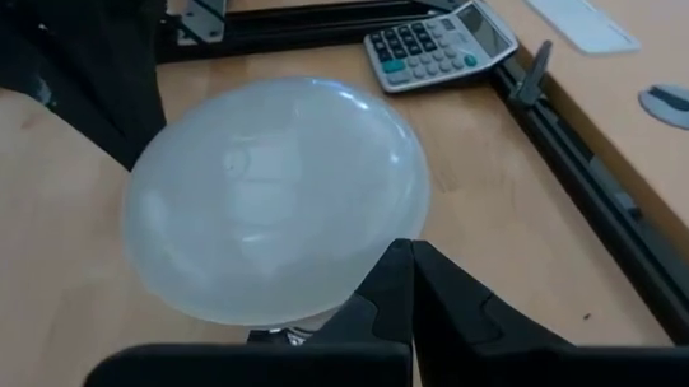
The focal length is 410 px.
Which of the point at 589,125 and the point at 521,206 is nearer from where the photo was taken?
the point at 521,206

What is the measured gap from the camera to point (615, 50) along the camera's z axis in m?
0.464

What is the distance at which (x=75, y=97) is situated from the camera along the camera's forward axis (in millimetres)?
157

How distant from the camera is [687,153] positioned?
0.351 m

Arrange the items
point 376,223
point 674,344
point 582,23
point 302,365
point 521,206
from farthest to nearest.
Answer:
1. point 582,23
2. point 521,206
3. point 674,344
4. point 376,223
5. point 302,365

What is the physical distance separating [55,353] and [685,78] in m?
0.612

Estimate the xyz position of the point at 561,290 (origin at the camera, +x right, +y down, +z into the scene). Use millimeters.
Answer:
(147, 66, 273)

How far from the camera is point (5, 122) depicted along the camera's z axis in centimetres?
41.0

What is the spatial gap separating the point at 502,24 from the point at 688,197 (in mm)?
237

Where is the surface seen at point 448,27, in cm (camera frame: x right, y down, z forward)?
(11.7, -18.6, 45.5)

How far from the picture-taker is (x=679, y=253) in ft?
0.976

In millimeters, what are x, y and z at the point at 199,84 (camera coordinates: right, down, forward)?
(-151, -114, 441)

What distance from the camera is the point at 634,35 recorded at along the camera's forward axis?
0.490m

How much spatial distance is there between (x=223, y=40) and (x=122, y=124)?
0.338 metres

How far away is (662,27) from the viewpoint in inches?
19.75

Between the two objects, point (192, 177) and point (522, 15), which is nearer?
point (192, 177)

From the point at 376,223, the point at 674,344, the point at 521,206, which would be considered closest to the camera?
the point at 376,223

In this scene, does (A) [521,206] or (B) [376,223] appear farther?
(A) [521,206]

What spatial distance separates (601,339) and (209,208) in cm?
24.9

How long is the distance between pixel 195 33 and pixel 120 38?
1.071 feet

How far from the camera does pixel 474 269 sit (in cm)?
28.8

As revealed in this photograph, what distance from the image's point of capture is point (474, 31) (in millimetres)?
440

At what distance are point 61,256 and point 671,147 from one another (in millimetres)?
508
